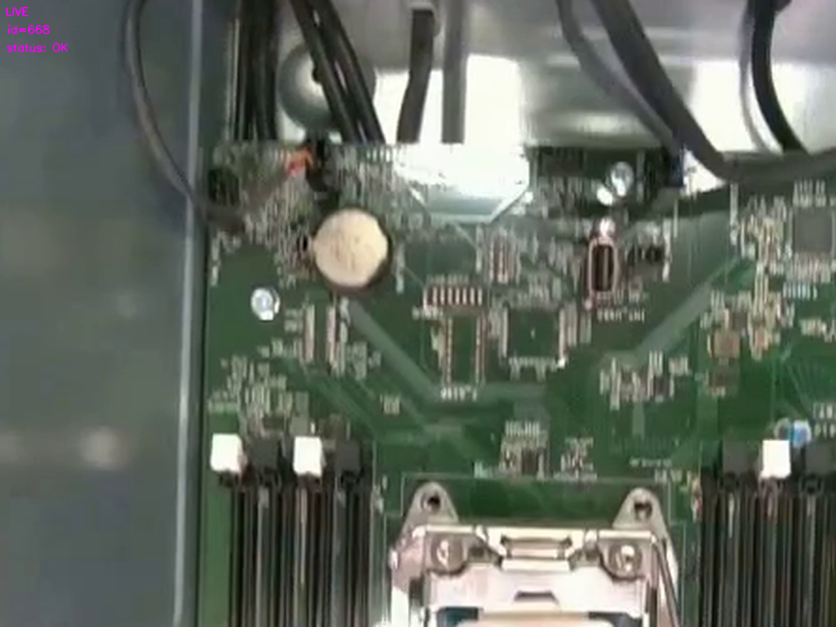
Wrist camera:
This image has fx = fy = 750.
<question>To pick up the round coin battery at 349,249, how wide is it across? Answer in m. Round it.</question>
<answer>0.02 meters</answer>
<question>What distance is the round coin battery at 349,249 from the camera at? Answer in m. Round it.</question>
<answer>0.19 meters</answer>
